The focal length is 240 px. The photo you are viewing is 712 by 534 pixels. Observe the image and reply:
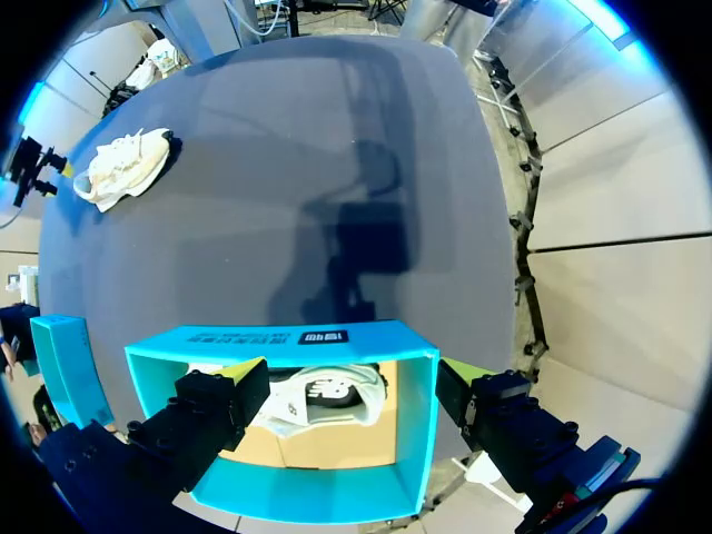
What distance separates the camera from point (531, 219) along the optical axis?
3.815 feet

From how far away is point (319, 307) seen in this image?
0.34 meters

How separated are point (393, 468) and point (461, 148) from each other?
612 mm

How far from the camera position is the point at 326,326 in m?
0.32

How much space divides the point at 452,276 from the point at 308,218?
9.42 inches

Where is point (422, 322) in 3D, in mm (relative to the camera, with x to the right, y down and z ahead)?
(105, 77, 347)

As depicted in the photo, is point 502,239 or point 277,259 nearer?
point 277,259

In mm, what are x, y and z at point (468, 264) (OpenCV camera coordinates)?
(189, -14, 355)

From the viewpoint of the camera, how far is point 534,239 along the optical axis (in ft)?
3.37

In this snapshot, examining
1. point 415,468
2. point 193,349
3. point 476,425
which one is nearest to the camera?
point 476,425

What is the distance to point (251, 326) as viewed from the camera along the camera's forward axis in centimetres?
32.7

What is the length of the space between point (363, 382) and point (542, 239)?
1.27m

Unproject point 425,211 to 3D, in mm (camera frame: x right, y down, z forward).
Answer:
(112, -95, 350)

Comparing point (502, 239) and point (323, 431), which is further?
point (502, 239)

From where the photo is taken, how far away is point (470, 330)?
0.35m

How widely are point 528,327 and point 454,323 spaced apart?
1.28 metres

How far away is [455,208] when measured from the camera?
1.164ft

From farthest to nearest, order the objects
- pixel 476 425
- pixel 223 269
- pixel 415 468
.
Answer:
pixel 223 269 > pixel 415 468 > pixel 476 425

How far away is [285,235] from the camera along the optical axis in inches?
13.09

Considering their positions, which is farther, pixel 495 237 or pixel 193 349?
pixel 495 237

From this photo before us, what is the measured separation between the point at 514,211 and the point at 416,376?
4.559ft

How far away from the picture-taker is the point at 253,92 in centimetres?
32.7

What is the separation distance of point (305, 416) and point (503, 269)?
0.39 m
